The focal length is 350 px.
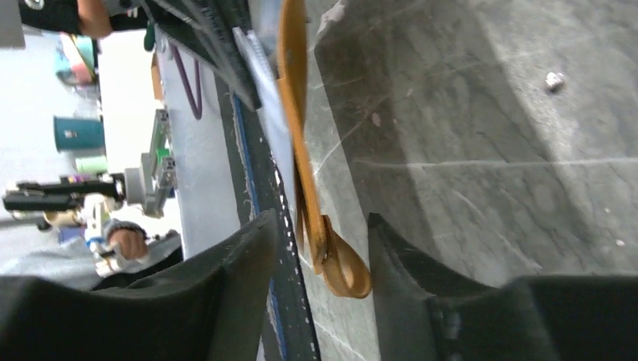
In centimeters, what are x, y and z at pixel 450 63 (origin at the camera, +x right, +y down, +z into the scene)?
(5.9, -5.2, 15.2)

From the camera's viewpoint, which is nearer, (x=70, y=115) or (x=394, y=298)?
(x=394, y=298)

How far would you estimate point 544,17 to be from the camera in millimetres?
117

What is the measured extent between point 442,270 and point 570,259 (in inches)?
2.54

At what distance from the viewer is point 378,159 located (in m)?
0.198

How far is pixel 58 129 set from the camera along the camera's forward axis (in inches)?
93.20

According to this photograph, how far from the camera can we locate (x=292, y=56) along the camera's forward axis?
131 millimetres

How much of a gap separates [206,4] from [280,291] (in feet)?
0.850

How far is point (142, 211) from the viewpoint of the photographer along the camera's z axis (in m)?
1.066

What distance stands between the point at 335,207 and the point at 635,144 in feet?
0.548

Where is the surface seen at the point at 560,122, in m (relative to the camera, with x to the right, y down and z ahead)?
(0.083, -0.020, 0.115)

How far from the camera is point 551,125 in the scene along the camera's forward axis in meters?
0.118

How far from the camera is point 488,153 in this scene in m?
0.139

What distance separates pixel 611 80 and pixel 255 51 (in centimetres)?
12.4

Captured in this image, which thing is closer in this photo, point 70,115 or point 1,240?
point 1,240

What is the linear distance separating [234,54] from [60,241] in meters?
2.661

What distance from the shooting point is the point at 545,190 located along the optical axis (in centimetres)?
12.1

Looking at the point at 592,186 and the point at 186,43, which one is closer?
the point at 592,186

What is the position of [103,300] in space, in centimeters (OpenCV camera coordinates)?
(-2.5, 1.4, 4.1)

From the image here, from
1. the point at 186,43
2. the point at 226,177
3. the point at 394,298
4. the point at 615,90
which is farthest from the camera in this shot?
the point at 226,177

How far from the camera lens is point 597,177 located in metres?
0.107

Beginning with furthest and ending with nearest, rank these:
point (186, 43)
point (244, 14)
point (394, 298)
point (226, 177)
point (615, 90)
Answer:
point (226, 177), point (186, 43), point (244, 14), point (615, 90), point (394, 298)

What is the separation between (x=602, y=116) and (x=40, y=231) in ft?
9.672
